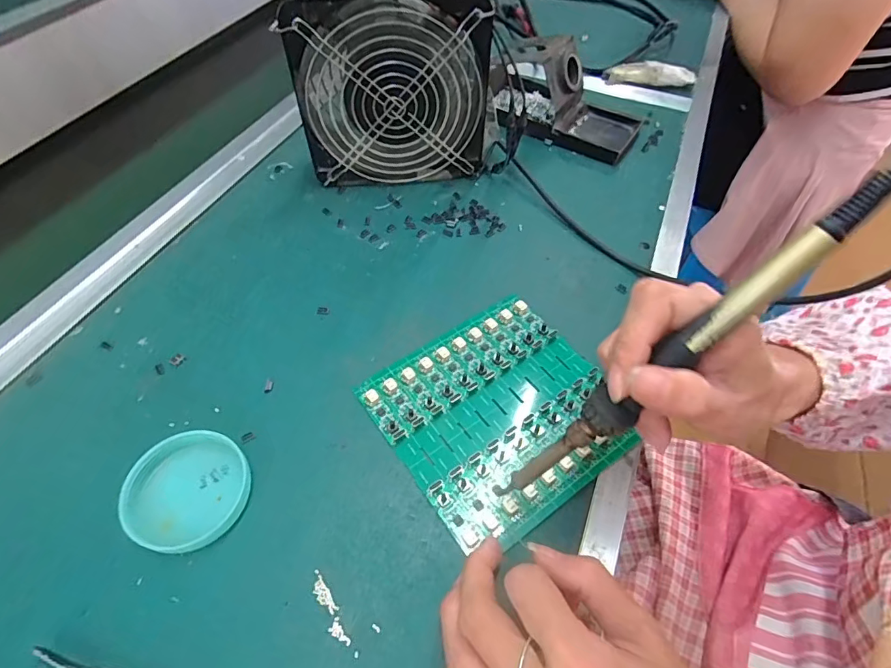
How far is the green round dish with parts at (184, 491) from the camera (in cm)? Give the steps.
Opposite edges: (119, 492), (250, 491)
Real span ≈ 7.4 cm
Apparent span = sqrt((250 - 119)^2 + (492 - 491)^2) = 131 px
Focal length ≈ 470 px
Depth = focal length * real span / apparent span = 470 * 7.4 / 131 = 26.5 cm
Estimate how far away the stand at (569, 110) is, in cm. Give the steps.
Opposite edges: (490, 69), (641, 126)
Real span ≈ 16.0 cm
Apparent span = sqrt((641 - 490)^2 + (126 - 69)^2) = 161 px
Depth = focal length * real span / apparent span = 470 * 16.0 / 161 = 46.7 cm
